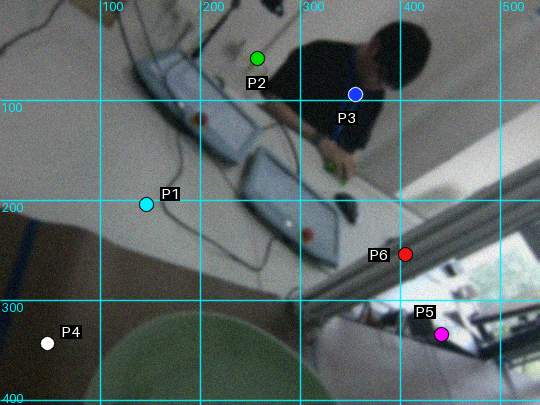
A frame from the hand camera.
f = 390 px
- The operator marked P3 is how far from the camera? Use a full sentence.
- Looking through the camera, the operator marked P3 is about 147.5 centimetres away.
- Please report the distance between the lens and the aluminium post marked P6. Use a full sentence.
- The aluminium post marked P6 is at a depth of 49.2 centimetres.
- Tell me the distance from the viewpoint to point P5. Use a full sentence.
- From the viewpoint of this photo, point P5 is 103.3 centimetres away.
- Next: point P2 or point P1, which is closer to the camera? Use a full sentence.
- In this photo, of point P2 and point P1, the one closer to the camera is point P1.
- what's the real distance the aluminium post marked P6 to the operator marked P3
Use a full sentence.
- The vector from the aluminium post marked P6 to the operator marked P3 has a length of 110.4 centimetres.
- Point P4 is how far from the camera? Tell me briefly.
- Point P4 sits 34.8 centimetres from the camera.
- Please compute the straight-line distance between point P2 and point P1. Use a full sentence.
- The distance separating point P2 and point P1 is roughly 194.3 centimetres.
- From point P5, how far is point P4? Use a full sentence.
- The distance from point P5 to point P4 is 97.1 centimetres.
